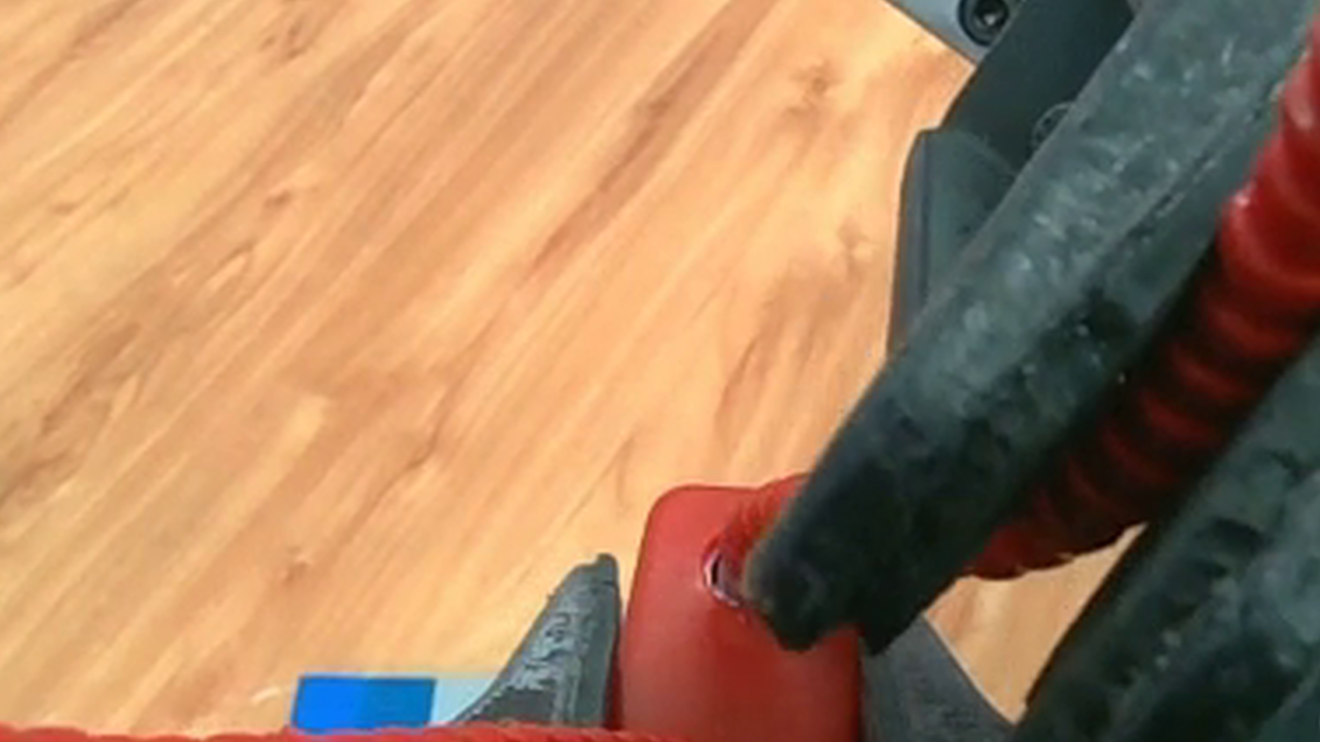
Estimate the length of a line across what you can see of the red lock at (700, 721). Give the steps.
Physical size ≈ 1.8 cm
Edge pixels: (610, 721), (856, 721)
Size in the image = 856 - 610 = 246 px
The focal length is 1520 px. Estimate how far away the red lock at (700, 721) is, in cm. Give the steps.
Distance = focal length × physical size / size in the image = 1520 × 1.8 / 246 = 11.1 cm
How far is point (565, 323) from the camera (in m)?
0.558
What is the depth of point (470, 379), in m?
0.539
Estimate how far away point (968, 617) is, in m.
0.481
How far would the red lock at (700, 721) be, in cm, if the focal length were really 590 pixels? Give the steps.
Distance = focal length × physical size / size in the image = 590 × 1.8 / 246 = 4.3 cm
